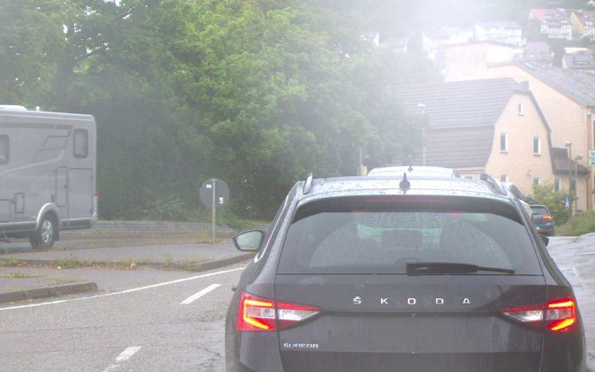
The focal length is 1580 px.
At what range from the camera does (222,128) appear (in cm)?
4698

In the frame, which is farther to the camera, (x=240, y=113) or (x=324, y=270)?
(x=240, y=113)

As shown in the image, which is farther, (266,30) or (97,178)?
(266,30)

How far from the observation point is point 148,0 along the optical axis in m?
40.9

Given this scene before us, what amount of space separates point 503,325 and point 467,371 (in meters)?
0.25

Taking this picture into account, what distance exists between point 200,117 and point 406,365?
39.3m

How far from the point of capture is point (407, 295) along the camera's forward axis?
6.68 m

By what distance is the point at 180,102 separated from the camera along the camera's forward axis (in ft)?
149

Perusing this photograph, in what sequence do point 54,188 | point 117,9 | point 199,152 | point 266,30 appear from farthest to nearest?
point 266,30 > point 199,152 > point 117,9 > point 54,188

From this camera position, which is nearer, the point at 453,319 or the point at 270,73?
the point at 453,319

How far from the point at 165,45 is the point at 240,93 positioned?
4135mm

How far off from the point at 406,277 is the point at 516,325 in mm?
513

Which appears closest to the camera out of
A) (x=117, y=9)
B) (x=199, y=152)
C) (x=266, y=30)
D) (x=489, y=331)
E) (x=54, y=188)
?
(x=489, y=331)

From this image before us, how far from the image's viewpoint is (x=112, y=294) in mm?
18213

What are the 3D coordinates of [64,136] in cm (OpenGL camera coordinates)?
(-440, 92, -2989)

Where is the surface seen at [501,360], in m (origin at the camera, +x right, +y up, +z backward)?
(0.87, -0.73, -6.68)

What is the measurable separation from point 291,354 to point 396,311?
490 mm

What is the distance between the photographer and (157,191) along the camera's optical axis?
143 ft

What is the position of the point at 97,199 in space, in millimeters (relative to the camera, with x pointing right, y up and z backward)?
(-3923, -264, -31068)

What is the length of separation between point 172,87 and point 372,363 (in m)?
40.9

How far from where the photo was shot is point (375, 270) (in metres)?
6.82

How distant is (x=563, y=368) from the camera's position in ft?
21.9

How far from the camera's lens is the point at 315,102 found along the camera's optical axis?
184ft
